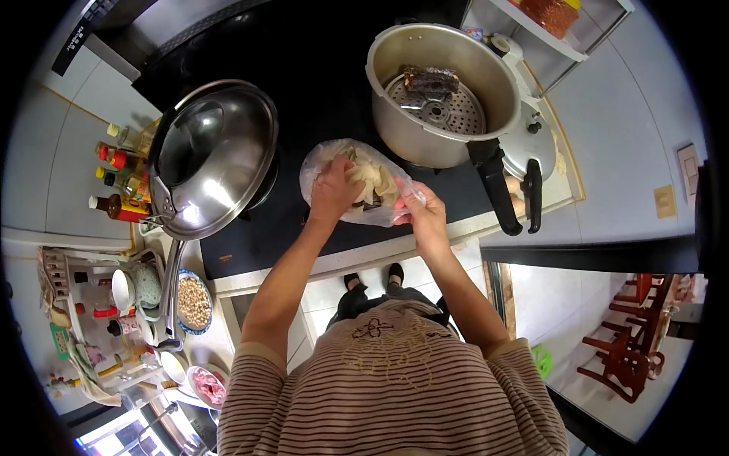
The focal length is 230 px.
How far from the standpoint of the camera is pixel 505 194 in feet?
0.932

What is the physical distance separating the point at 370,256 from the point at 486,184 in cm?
28.6

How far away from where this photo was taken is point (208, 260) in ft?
1.619

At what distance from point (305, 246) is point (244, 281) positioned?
0.871 ft

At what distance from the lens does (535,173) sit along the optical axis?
1.502 ft

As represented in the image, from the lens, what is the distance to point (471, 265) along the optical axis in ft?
4.057

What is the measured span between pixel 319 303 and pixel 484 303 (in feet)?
3.549

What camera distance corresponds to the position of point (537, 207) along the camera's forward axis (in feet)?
1.484

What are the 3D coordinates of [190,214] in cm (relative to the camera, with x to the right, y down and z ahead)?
(-30.8, -1.0, 35.2)

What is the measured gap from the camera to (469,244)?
1.234 meters

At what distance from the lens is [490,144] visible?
0.285 m

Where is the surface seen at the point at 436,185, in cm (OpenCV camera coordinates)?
(17.8, -7.6, 50.1)

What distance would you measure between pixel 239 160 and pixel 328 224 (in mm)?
188

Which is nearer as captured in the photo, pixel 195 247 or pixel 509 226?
pixel 509 226

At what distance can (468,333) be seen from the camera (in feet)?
1.010

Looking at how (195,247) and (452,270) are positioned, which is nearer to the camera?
(452,270)

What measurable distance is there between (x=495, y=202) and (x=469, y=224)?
21.7 centimetres

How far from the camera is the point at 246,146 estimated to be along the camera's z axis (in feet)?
1.156

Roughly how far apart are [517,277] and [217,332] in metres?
1.499

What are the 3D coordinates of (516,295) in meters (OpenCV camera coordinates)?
(0.980, 0.467, 1.140)
